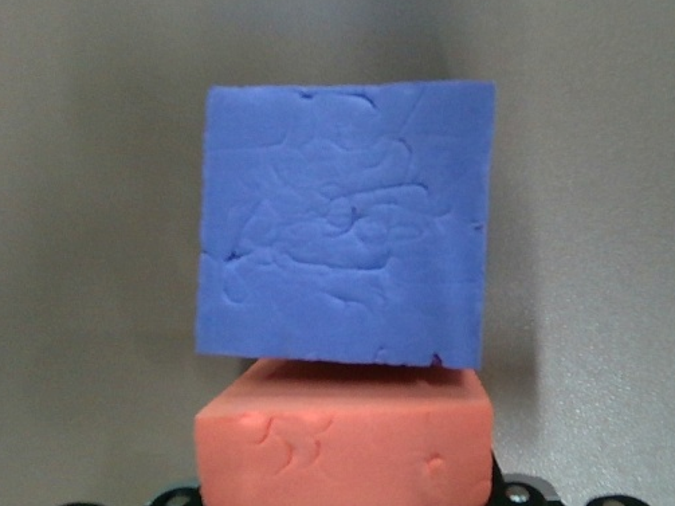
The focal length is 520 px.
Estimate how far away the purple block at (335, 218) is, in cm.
10.8
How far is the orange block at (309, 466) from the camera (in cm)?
10.5
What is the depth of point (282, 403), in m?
0.105
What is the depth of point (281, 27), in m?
0.169
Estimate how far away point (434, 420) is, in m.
0.102
